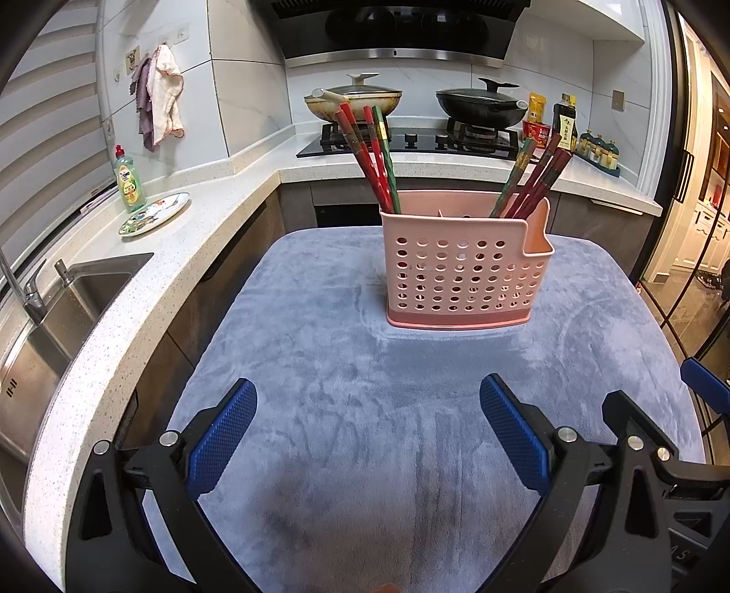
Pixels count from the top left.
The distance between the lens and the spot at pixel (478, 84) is 0.873 metres.
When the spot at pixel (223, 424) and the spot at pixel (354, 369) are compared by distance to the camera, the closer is the spot at pixel (223, 424).
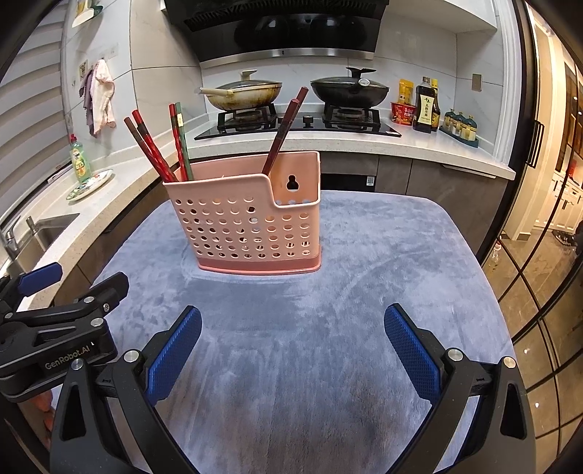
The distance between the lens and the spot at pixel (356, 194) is 0.462 metres.
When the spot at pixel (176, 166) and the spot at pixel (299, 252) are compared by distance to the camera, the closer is the spot at pixel (299, 252).
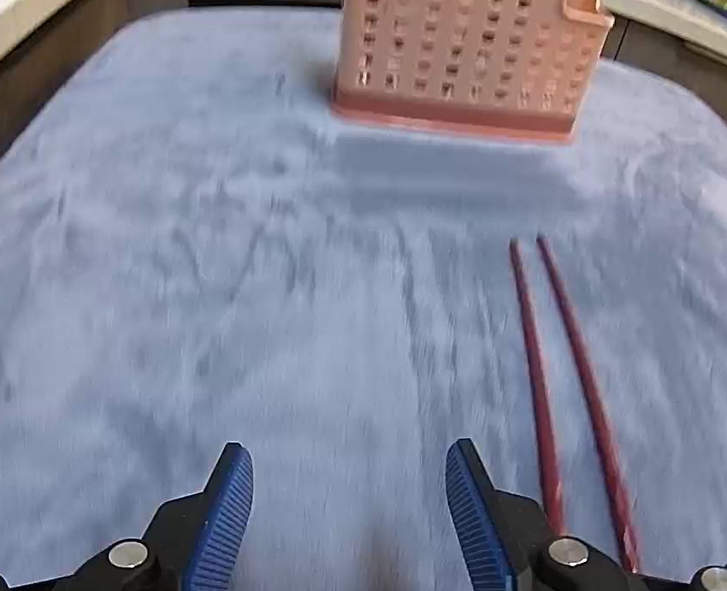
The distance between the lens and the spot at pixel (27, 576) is 0.140 metres.
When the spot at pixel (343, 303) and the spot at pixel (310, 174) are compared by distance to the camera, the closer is the spot at pixel (343, 303).
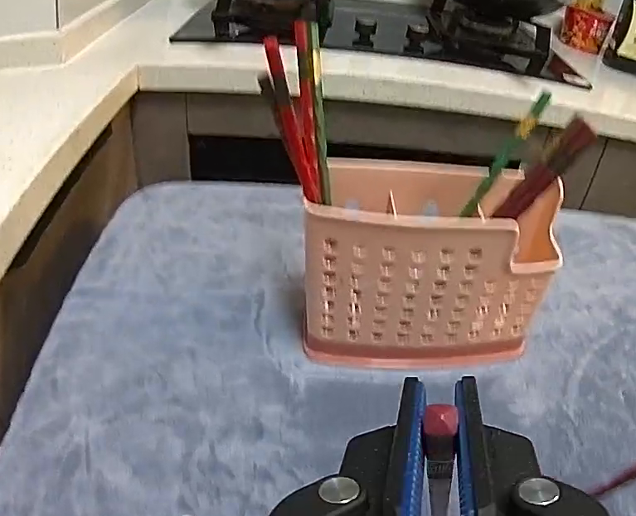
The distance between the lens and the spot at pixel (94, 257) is 0.485 metres.
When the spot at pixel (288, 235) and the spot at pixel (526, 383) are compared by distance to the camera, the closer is the spot at pixel (526, 383).
